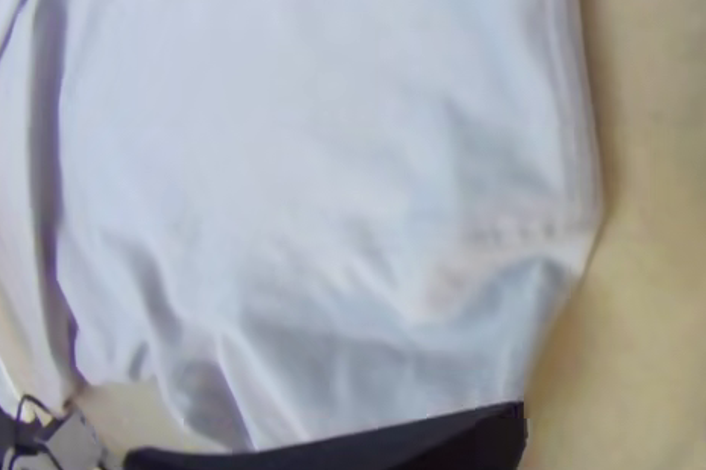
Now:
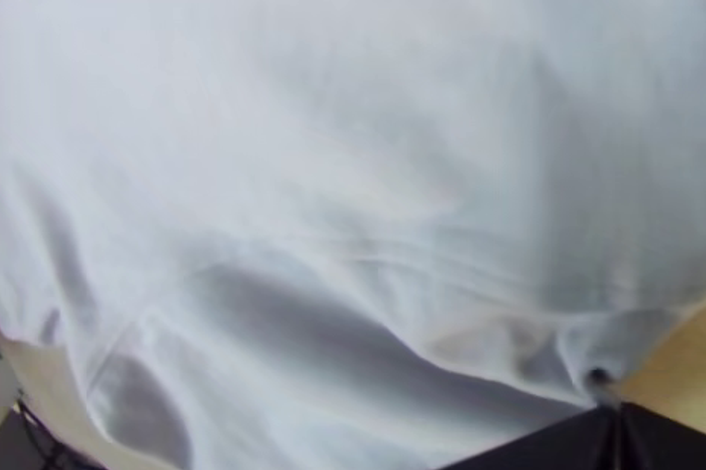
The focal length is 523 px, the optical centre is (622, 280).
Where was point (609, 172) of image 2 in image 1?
[503, 153]
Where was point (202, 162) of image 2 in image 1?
[257, 198]
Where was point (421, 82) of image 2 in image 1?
[386, 120]
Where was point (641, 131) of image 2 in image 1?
[515, 122]
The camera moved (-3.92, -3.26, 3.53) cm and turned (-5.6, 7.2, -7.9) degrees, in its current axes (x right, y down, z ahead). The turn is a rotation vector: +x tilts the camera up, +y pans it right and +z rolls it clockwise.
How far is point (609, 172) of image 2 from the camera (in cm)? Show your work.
Match in image 1: (503, 153)
Lens distortion: small
Corrected for the turn = (503, 153) rotated by (5.6, -7.2, 7.9) degrees = (451, 71)
Parallax in x = 451 - 609 = -158 px
Pixels from centre = 451 - 622 = -171 px
Depth = (focal length · move right - pixels from centre · move ahead) / parallax = (523 · (-3.92) - (-171) · 3.53) / (-158) = (-2050.16 - (-603.63)) / (-158) = -1446.53 / (-158) = 9.2 cm
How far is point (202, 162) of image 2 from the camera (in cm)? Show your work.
Match in image 1: (257, 198)
Lens distortion: too large to triangulate
Depth ≈ 9.1 cm
